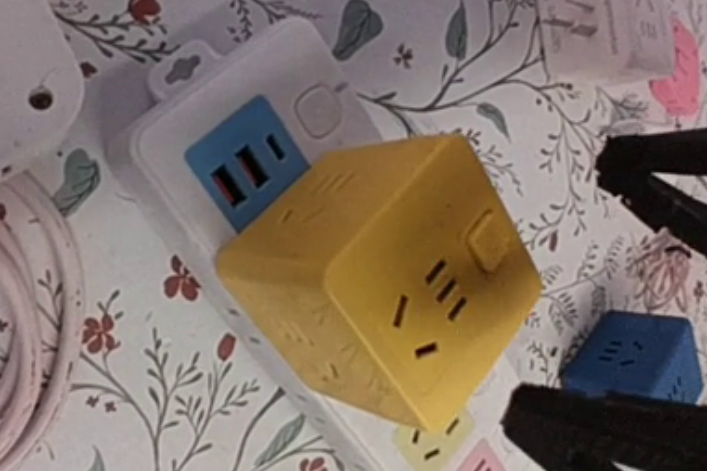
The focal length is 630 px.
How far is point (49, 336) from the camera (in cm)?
18.6
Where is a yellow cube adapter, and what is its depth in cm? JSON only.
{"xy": [388, 275], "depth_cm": 14.6}
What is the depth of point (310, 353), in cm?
16.9
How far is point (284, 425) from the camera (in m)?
0.23
